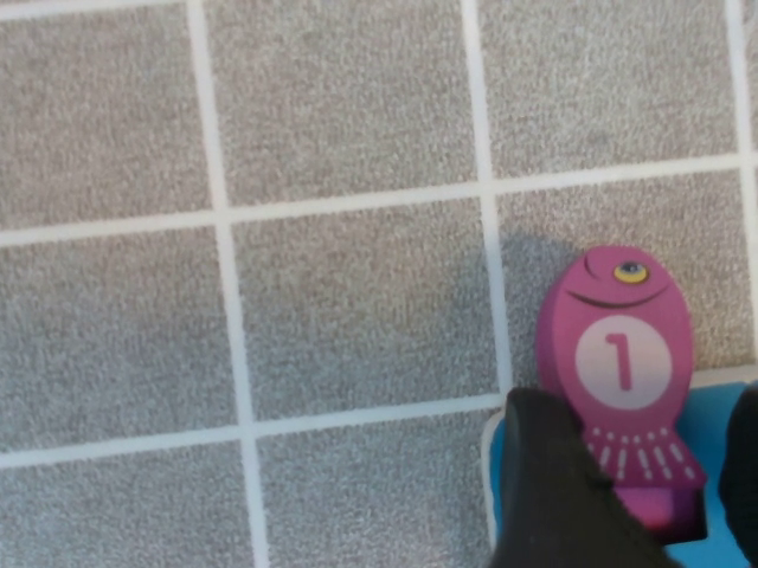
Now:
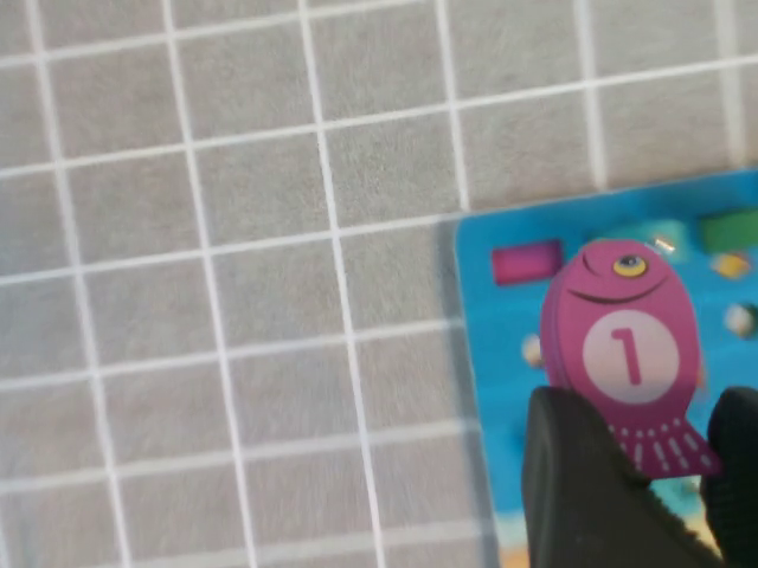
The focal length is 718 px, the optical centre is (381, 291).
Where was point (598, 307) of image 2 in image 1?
moved
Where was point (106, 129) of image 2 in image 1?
out of view
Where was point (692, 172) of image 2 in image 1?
out of view
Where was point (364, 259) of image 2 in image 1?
[303, 484]
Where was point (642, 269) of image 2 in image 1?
moved
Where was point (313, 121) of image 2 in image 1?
[206, 205]
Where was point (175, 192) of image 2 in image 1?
out of view
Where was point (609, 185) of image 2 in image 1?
out of view
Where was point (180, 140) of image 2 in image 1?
out of view
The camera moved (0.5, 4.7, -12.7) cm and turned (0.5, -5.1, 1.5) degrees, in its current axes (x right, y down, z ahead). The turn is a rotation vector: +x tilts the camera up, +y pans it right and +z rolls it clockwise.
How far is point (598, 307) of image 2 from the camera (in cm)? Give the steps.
In image 1: it moved, so can't triangulate
Depth ~ 11.2 cm
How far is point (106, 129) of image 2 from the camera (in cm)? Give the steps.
In image 1: out of view, so can't triangulate
Depth ~ 25.8 cm
